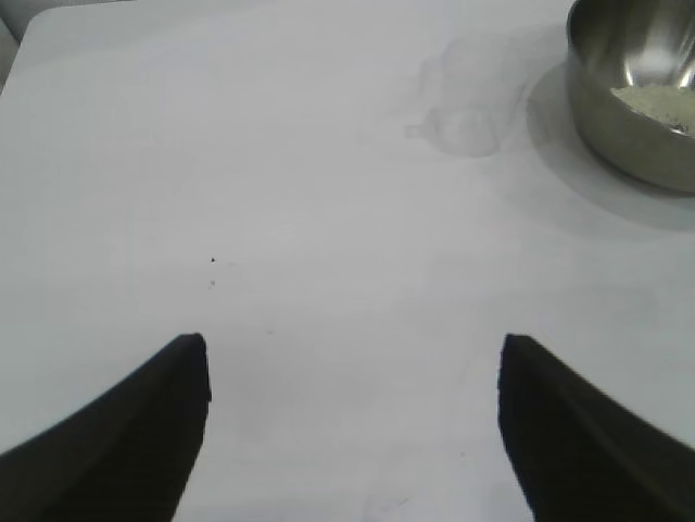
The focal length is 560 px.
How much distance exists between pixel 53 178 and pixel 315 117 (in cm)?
21.4

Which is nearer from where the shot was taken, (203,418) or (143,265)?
(203,418)

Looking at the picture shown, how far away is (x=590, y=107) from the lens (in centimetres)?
40.0

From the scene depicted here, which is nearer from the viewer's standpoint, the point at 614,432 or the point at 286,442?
the point at 614,432

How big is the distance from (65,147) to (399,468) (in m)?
0.362

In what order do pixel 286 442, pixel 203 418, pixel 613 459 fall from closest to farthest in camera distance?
pixel 613 459 < pixel 203 418 < pixel 286 442

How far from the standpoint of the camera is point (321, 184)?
441 mm

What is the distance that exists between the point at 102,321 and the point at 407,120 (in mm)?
286

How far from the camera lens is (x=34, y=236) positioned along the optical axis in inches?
16.16

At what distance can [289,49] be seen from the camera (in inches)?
21.12

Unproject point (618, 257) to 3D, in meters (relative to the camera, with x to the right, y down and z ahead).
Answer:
(0.188, 0.008, 0.401)

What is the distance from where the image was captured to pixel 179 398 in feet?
0.348

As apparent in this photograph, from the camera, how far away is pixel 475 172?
448 millimetres

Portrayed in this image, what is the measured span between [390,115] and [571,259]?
19.4 cm

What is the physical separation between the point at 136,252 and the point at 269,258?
9.6cm

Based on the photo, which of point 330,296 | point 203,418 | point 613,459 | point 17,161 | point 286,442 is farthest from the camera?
point 17,161

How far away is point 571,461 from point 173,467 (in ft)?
0.228

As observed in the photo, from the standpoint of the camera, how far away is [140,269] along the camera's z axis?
0.395 metres

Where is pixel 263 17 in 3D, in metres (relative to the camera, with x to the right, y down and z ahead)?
(-0.091, -0.228, 0.564)

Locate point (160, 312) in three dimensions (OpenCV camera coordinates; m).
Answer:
(-0.130, 0.044, 0.375)

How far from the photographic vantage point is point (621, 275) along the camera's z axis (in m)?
0.392

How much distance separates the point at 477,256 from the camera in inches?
15.86
